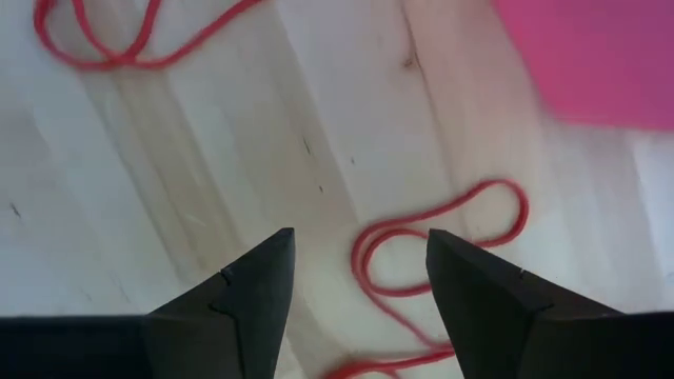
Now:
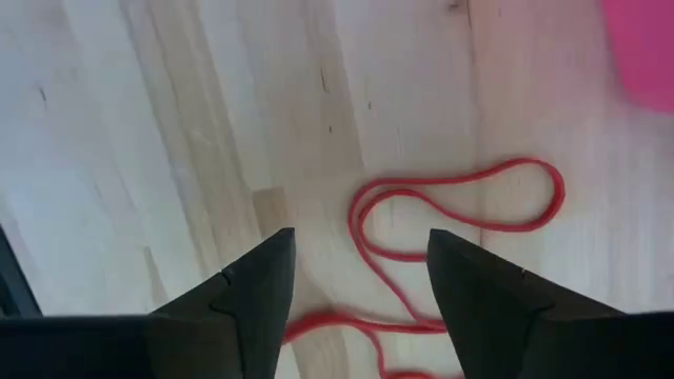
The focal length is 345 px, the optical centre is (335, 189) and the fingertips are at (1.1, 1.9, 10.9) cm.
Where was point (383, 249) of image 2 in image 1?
[389, 289]
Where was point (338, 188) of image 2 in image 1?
[338, 241]
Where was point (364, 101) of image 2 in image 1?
[347, 157]
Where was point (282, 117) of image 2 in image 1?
[273, 185]
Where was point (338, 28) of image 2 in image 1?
[313, 97]
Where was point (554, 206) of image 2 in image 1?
[522, 218]
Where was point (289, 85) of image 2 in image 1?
[275, 156]
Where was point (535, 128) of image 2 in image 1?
[494, 154]
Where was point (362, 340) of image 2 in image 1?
out of view
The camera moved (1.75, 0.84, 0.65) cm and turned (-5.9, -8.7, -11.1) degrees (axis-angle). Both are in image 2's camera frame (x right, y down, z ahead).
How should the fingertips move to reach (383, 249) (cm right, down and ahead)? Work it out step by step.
In image 1: (389, 289)
Lens distortion: small
With the camera's turn undone = (389, 289) rotated by (5.9, 8.7, 11.1) degrees = (425, 268)
Shift in x = 425 - 383 = 42 px
Pixels from centre = 425 - 335 = 90 px
Depth = (focal length × move right - pixels from centre × move ahead) / shift = (345 × 1.75 - 90 × 0.65) / 42 = (603.75 - 58.5) / 42 = 545.25 / 42 = 13.0 cm
Right of the camera = (x - centre x) × depth / focal length = (383 - 335) × 13.0 / 345 = 1.8 cm
Down from the camera = (y - centre y) × depth / focal length = (249 - 189) × 13.0 / 345 = 2.3 cm
From the fingertips = (right, down, depth) - fingertips = (1.8, 2.3, 13.0) - (1.1, 1.9, 10.9) = (0.7, 0.4, 2.1) cm
Would the fingertips close on that exact spot? no
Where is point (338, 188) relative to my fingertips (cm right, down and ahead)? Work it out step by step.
In image 1: (338, 241)
Lens distortion: small
With the camera's turn undone = (338, 241) rotated by (5.9, 8.7, 11.1) degrees = (384, 210)
Shift in x = 384 - 338 = 46 px
Pixels from centre = 384 - 335 = 49 px
Depth = (focal length × move right - pixels from centre × move ahead) / shift = (345 × 1.75 - 49 × 0.65) / 46 = (603.75 - 31.85) / 46 = 571.9 / 46 = 12.4 cm
Right of the camera = (x - centre x) × depth / focal length = (338 - 335) × 12.4 / 345 = 0.1 cm
Down from the camera = (y - centre y) × depth / focal length = (188 - 189) × 12.4 / 345 = 0.0 cm
From the fingertips = (right, down, depth) - fingertips = (0.1, 0.0, 12.4) - (1.1, 1.9, 10.9) = (-1.0, -1.9, 1.5) cm
Would the fingertips close on that exact spot? no
